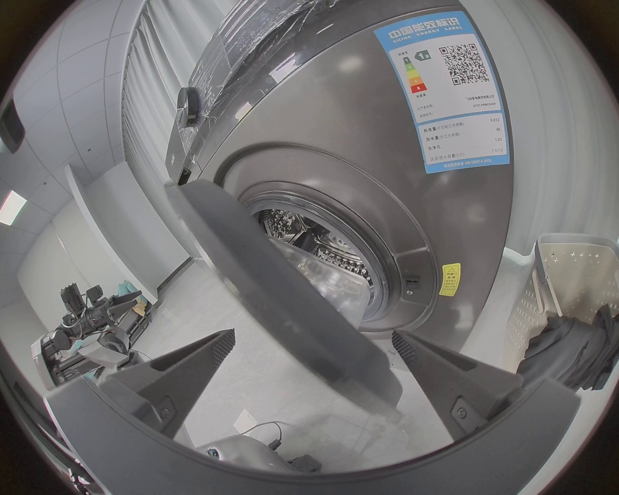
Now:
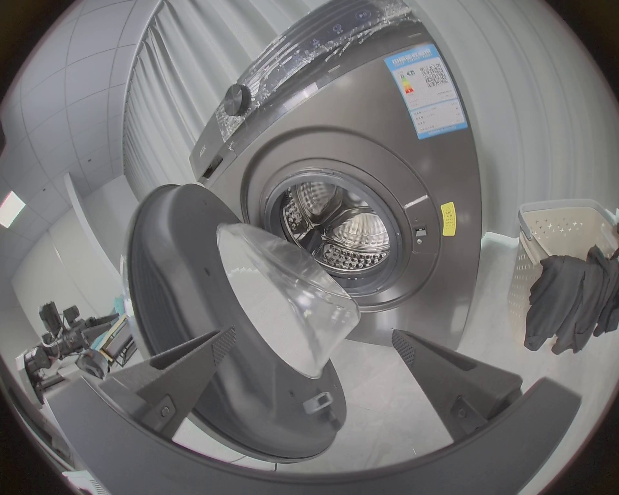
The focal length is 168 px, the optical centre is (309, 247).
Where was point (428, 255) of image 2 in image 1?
[419, 305]
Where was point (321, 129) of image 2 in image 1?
[283, 146]
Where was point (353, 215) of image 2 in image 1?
hidden
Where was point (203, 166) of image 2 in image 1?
[176, 174]
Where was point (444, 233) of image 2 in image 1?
[441, 292]
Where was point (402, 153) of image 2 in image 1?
[399, 191]
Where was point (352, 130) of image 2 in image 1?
[325, 150]
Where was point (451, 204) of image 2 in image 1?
[456, 265]
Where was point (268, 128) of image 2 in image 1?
[224, 142]
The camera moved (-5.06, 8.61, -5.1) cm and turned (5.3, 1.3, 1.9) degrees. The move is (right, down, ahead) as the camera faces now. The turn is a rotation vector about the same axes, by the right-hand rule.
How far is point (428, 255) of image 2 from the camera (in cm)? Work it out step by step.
Same point in image 1: (419, 305)
Lens distortion: too large to triangulate
Depth ≈ 25.9 cm
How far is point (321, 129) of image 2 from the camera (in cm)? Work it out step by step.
Same point in image 1: (283, 146)
Lens distortion: too large to triangulate
Depth ≈ 21.6 cm
